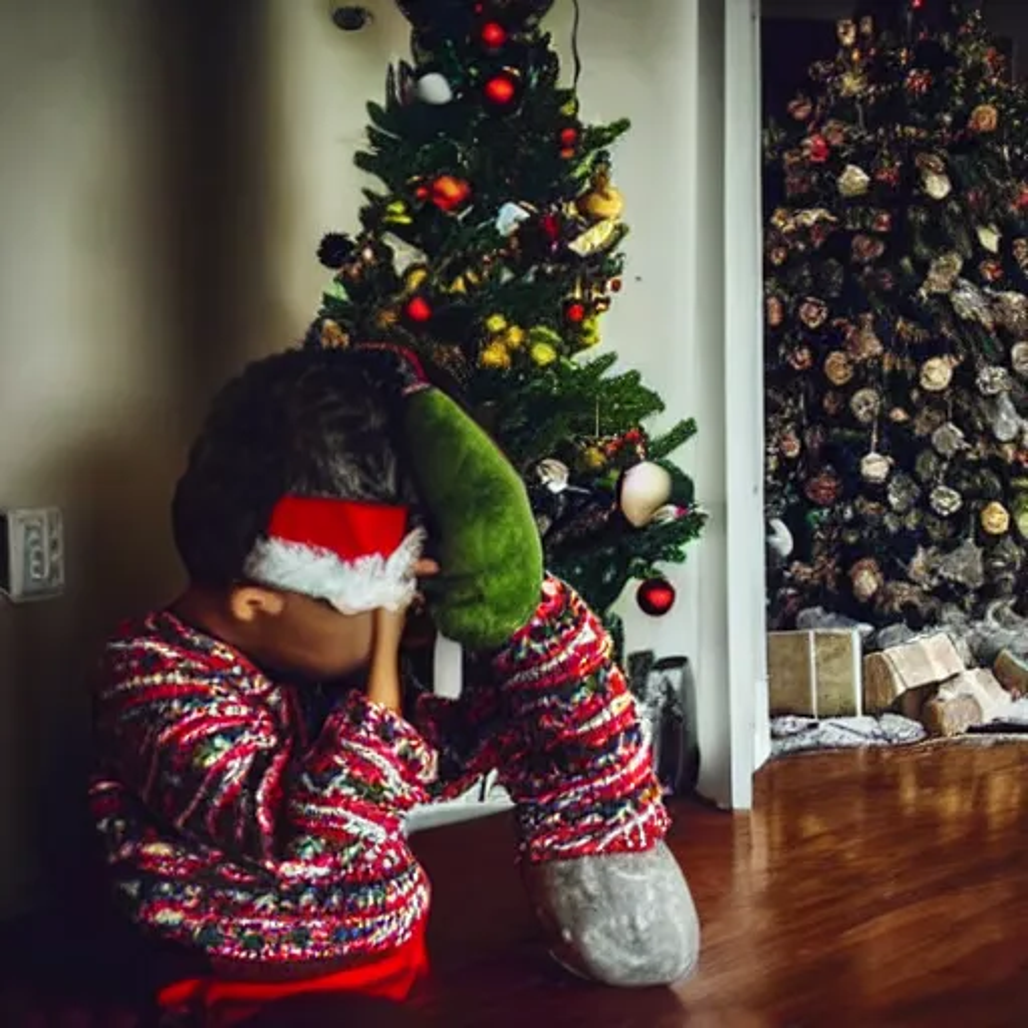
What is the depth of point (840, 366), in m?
3.359
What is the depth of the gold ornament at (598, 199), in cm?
231.8
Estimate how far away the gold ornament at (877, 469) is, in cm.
336.9
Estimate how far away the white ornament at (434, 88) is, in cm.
210.7
